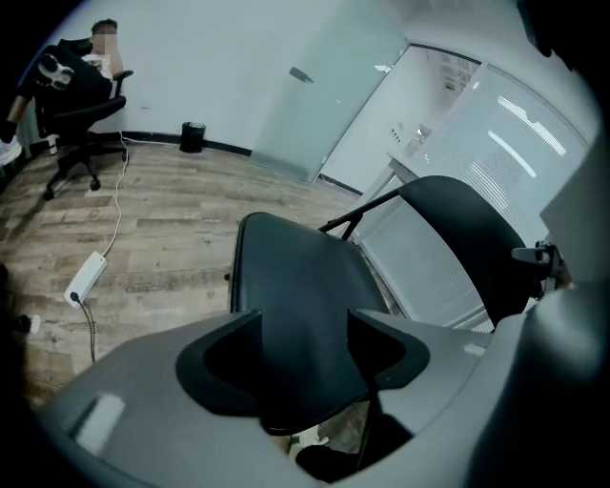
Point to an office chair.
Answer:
[88, 113]

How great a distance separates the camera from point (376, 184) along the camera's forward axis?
0.709 meters

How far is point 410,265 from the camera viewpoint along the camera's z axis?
3.460ft

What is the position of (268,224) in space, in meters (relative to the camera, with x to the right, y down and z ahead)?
(-0.077, -0.039, 0.307)

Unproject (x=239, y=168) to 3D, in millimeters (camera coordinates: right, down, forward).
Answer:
(-620, -719, 1241)

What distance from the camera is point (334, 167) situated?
7.252 ft

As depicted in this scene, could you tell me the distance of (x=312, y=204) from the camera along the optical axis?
1.496 m

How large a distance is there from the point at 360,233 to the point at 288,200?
757 millimetres

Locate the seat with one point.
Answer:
(294, 276)

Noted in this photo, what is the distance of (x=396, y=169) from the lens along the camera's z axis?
61.5 cm

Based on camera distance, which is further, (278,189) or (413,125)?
(413,125)

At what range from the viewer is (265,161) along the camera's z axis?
1460 millimetres

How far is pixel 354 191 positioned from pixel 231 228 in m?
2.752

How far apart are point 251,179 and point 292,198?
42.0 centimetres

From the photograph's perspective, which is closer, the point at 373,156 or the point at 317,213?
the point at 317,213

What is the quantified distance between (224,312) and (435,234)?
142.3 centimetres

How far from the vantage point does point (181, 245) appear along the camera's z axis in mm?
541

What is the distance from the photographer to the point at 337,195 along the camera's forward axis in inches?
85.84
